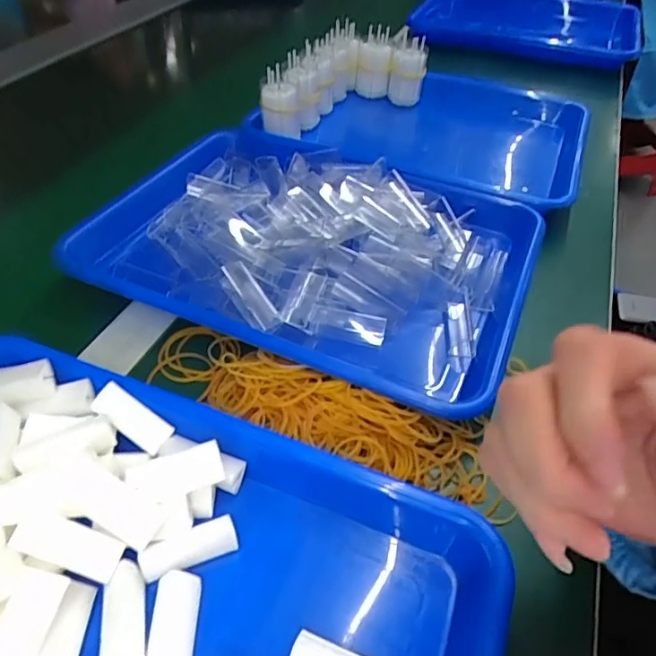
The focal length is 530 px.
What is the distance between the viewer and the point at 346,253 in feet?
1.301

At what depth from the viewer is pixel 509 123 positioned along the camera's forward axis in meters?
0.631

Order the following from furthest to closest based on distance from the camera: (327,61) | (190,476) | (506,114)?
(506,114), (327,61), (190,476)

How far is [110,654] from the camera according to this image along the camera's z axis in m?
0.221

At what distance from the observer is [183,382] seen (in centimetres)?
35.1

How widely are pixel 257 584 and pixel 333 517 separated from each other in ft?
0.163

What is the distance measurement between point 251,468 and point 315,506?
4.0 centimetres

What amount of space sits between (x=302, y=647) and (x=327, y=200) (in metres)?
0.308

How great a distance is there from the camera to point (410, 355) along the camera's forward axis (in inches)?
15.07

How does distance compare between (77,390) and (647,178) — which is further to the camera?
(647,178)

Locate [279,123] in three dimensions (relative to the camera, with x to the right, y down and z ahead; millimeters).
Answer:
(-48, -200, 518)

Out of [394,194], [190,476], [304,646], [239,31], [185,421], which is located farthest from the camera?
[239,31]

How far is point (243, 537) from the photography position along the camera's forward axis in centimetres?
27.1

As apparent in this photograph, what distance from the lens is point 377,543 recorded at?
0.890 ft

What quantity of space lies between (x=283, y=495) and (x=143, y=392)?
0.097 metres

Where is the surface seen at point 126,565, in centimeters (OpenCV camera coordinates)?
(-9.2, 10.9, 24.3)

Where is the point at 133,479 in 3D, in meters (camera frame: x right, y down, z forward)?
(-0.094, 0.073, 0.255)

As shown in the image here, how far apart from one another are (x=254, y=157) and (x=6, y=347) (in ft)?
0.907

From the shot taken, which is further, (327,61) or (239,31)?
(239,31)

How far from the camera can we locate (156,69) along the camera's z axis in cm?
169.1

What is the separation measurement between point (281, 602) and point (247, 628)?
1.9cm

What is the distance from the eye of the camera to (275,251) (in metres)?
0.385
